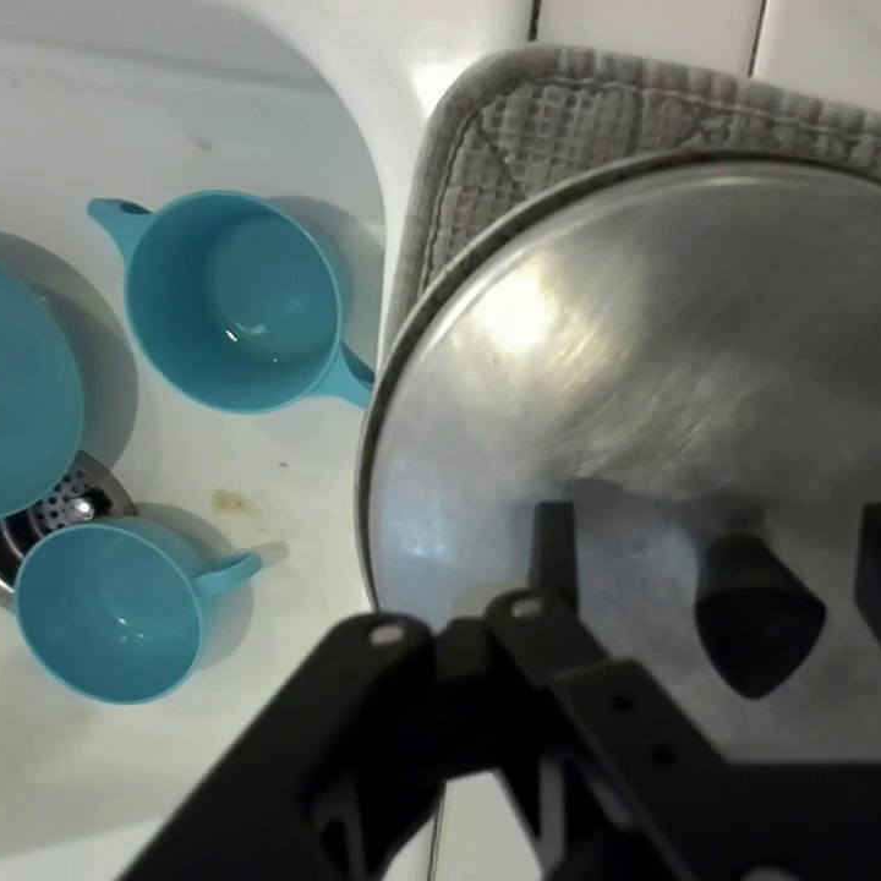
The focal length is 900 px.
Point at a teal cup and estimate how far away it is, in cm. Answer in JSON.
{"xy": [236, 271], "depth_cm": 43.1}
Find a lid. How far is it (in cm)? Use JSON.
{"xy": [742, 356], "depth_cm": 17.4}
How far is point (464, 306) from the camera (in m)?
0.177
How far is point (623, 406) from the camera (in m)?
0.176
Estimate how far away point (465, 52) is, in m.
0.236
